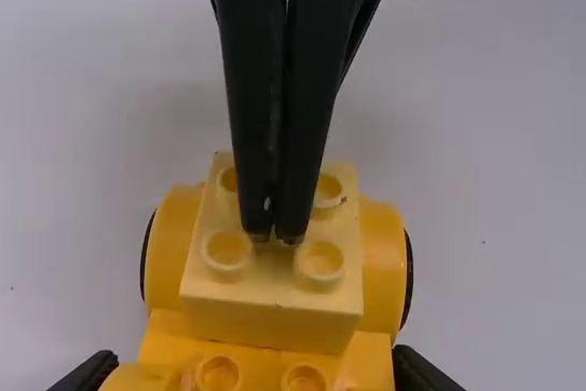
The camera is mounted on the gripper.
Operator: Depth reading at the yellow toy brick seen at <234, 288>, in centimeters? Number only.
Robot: 7.0
